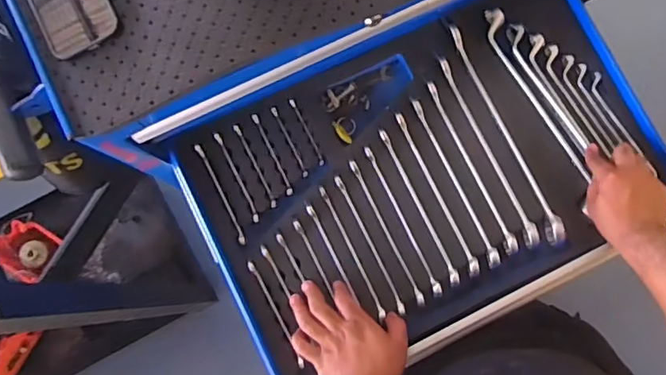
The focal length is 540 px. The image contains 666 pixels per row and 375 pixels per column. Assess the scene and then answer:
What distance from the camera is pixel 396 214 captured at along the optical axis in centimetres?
70.4

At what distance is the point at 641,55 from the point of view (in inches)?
66.50

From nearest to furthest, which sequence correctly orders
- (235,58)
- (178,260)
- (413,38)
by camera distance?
(235,58)
(413,38)
(178,260)

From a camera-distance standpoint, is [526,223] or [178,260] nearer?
[526,223]

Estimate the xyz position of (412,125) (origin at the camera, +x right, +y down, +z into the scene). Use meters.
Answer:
(0.110, -0.082, 0.714)

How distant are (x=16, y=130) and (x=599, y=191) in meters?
0.666

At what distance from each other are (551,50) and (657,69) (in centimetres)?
126.1

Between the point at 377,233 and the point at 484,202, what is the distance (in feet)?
0.485

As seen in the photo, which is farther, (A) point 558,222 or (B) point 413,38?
(B) point 413,38

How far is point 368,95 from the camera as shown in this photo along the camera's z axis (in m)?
0.759

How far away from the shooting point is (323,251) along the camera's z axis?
0.705 m

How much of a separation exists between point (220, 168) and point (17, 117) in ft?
0.722

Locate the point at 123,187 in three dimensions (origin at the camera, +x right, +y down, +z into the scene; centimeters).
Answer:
(-53.0, 0.5, 151.7)

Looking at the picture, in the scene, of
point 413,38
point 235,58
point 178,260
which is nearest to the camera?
point 235,58

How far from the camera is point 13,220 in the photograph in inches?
59.74

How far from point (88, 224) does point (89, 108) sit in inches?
38.50

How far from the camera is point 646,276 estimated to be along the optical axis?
0.540 metres

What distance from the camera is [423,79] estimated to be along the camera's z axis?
2.339ft

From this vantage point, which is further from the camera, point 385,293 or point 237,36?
point 385,293

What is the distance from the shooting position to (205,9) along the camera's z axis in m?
0.592

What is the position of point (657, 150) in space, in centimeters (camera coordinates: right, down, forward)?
(43.8, -5.1, 66.6)

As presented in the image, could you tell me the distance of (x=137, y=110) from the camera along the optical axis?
0.590 m

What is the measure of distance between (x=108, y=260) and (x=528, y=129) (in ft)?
4.081
